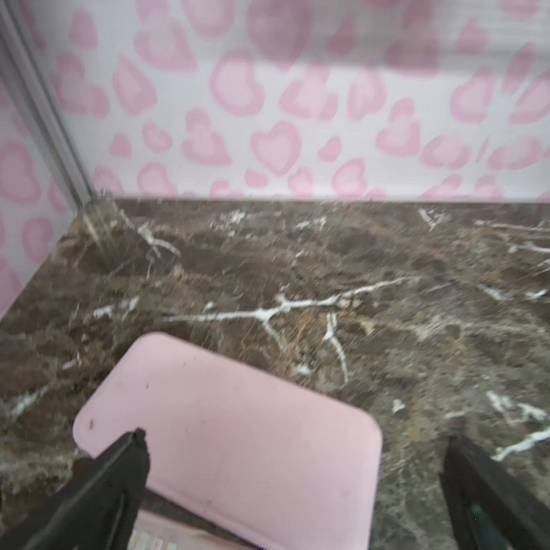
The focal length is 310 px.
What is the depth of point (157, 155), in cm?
45.2
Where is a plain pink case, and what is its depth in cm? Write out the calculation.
Location: (264, 455)
Edges: (94, 393), (373, 503)
Span in the image = √((373 − 94)² + (503 − 393)²) = 300 px
Actual span ≈ 20.1 cm
Distance from the camera = focal length × actual span / span in the image = 310 × 20.1 / 300 = 20.8 cm
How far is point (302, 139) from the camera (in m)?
0.44
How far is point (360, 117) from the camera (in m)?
0.43
